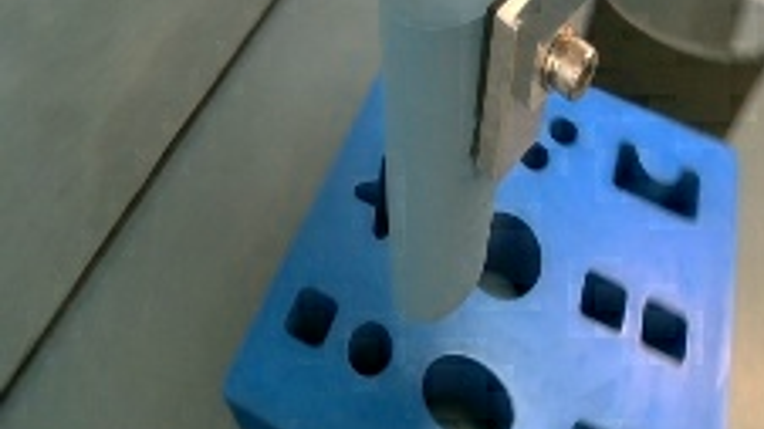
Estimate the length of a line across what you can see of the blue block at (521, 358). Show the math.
Actual size ≈ 24.1 cm
Endpoints: (246, 346), (726, 367)
Size in pixels = √((726 − 246)² + (367 − 346)²) = 480 px
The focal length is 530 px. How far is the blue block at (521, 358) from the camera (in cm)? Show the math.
Distance = focal length × actual size / size in pixels = 530 × 24.1 / 480 = 26.6 cm
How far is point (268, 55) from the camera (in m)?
0.421
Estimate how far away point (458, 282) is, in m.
0.178
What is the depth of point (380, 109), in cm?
33.3
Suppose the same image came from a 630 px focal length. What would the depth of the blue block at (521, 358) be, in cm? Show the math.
Distance = focal length × actual size / size in pixels = 630 × 24.1 / 480 = 31.6 cm
